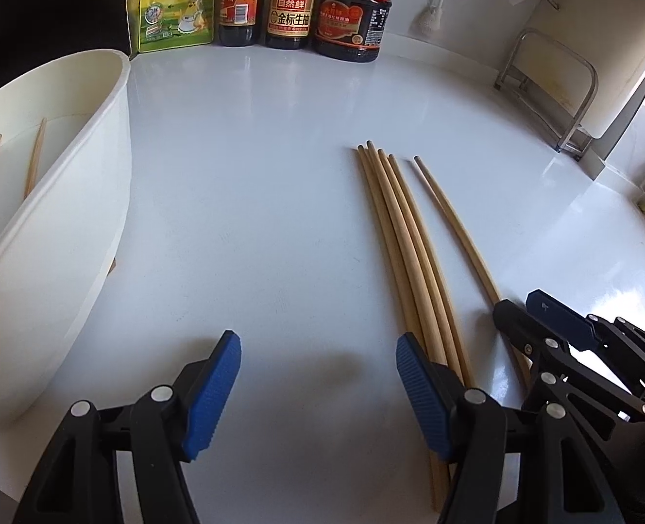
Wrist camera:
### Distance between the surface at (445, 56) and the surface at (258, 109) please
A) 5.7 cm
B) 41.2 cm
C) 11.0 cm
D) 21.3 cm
B) 41.2 cm

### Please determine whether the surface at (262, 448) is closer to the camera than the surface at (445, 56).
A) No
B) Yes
B) Yes

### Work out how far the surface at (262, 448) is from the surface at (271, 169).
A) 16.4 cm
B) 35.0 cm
A) 16.4 cm

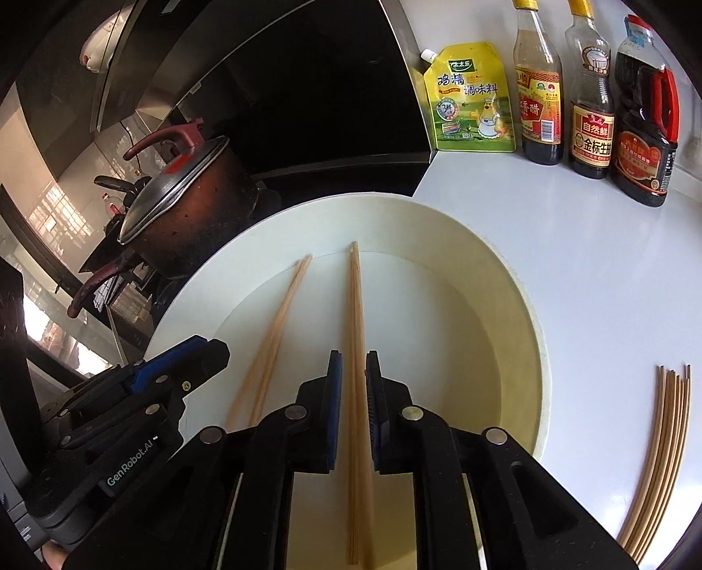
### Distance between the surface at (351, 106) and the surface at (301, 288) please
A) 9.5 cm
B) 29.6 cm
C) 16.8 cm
B) 29.6 cm

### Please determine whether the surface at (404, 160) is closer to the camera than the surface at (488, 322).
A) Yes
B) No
B) No

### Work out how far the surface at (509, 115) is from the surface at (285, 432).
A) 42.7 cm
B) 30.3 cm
A) 42.7 cm

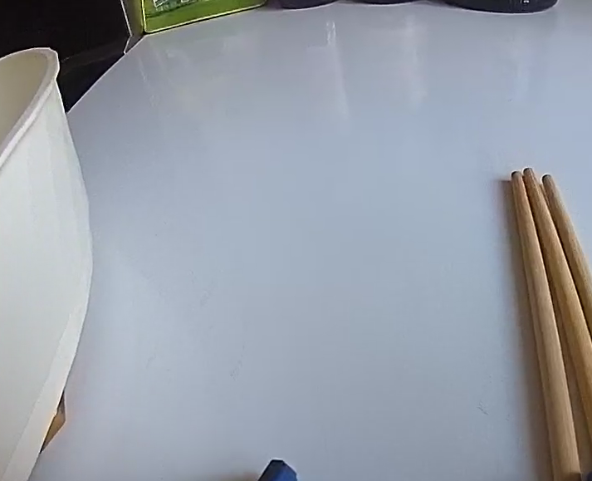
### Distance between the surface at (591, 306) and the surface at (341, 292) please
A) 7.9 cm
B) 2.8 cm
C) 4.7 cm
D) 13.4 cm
A) 7.9 cm

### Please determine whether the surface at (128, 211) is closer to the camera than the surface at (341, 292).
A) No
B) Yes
A) No

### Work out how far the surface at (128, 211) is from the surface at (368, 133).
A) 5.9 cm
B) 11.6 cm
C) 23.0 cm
B) 11.6 cm

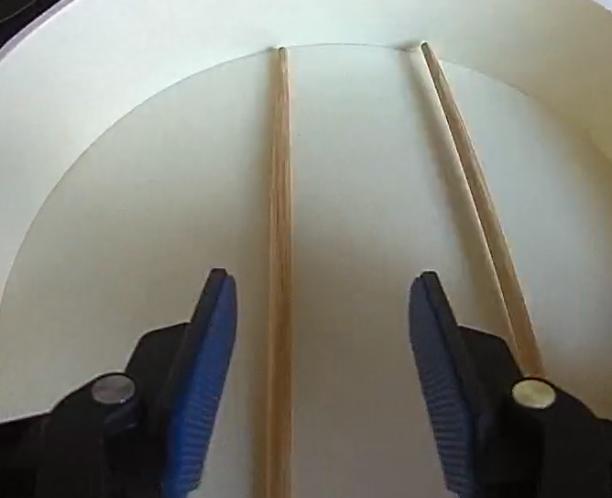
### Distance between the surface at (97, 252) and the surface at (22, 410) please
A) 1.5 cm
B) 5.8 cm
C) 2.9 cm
B) 5.8 cm

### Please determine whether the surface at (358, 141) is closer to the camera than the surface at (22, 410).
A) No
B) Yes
A) No

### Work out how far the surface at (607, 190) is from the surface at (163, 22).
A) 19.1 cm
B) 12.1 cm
A) 19.1 cm

